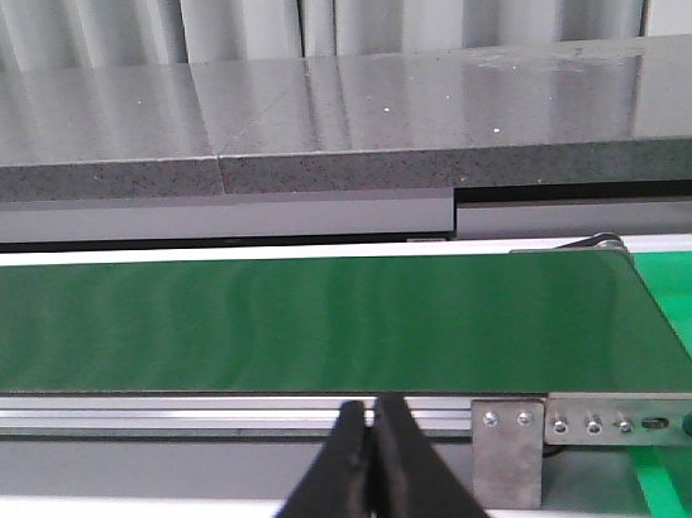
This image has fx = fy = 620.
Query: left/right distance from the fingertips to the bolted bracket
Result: Right 0.062 m.
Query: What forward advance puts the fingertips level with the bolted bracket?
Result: 0.156 m.
